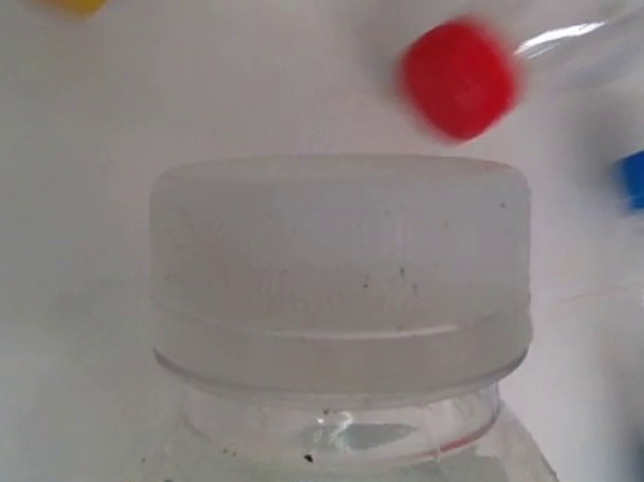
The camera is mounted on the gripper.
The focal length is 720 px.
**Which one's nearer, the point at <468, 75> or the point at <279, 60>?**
the point at <468, 75>

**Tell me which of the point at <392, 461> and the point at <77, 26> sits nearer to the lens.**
the point at <392, 461>

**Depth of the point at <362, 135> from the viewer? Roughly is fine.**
22 centimetres

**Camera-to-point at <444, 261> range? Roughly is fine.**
7 centimetres

